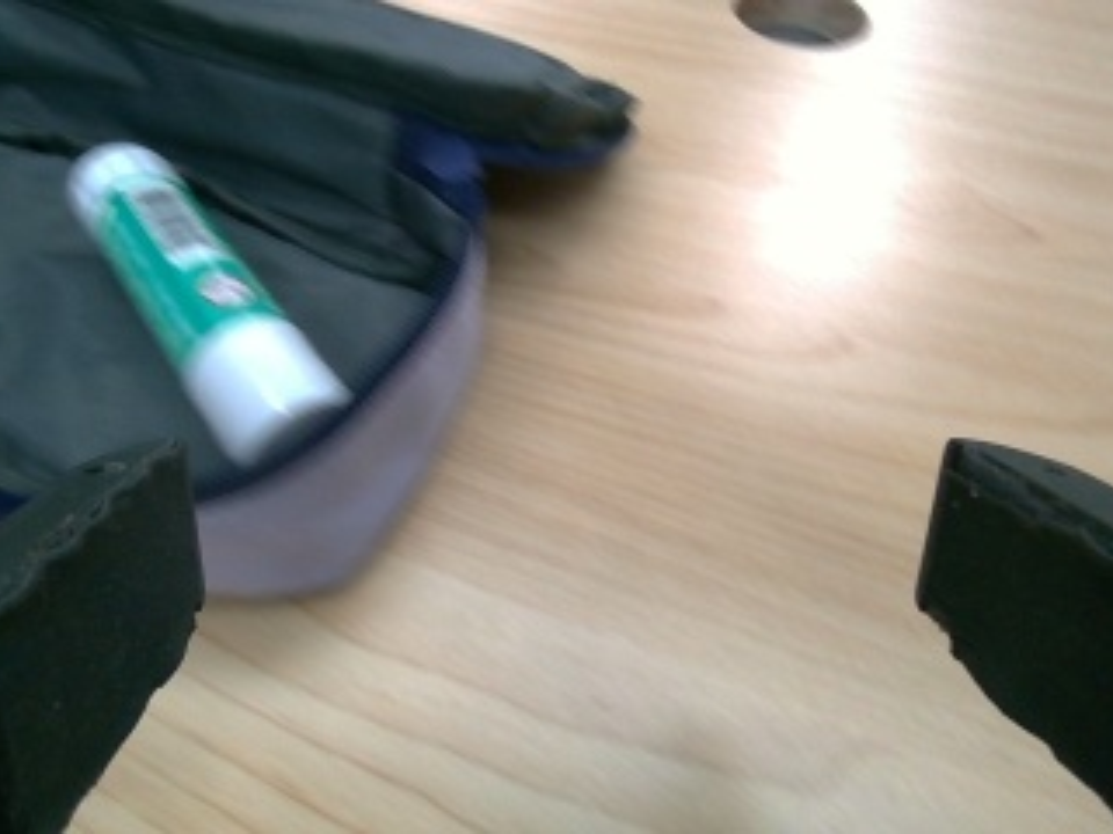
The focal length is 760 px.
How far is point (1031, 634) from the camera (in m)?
0.070
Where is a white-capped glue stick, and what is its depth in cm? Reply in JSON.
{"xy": [259, 380], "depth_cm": 14.0}
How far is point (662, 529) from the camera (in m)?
0.160
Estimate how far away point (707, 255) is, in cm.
20.7
